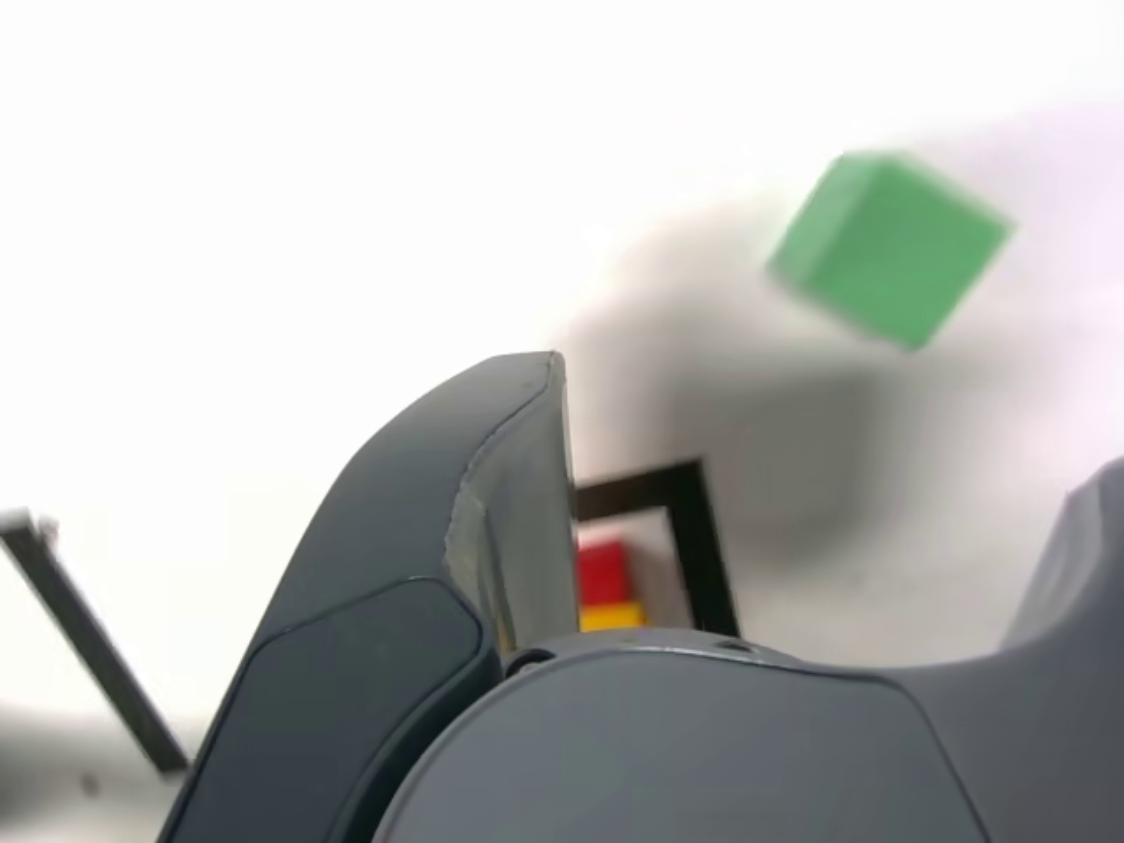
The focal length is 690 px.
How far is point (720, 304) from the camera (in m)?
0.227
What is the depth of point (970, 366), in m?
0.230
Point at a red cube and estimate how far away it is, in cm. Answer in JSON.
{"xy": [603, 573], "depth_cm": 24.4}
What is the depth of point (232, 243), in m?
0.230
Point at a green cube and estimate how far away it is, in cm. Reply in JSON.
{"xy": [891, 248], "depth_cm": 18.0}
